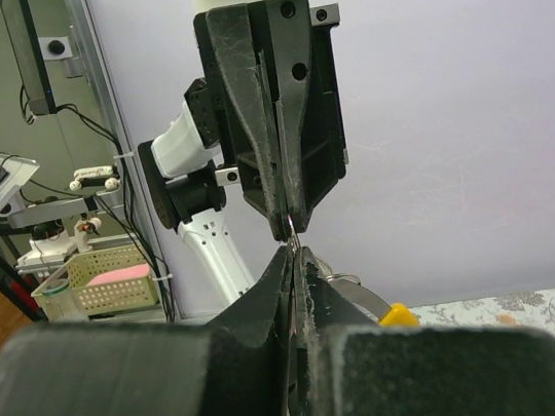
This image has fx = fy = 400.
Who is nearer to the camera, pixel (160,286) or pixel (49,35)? pixel (49,35)
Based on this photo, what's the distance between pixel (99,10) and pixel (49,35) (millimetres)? 93 mm
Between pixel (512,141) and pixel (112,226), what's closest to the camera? pixel (512,141)
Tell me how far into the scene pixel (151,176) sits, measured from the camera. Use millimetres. 540 mm
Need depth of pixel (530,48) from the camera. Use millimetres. 671 mm
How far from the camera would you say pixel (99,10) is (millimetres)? 685 mm
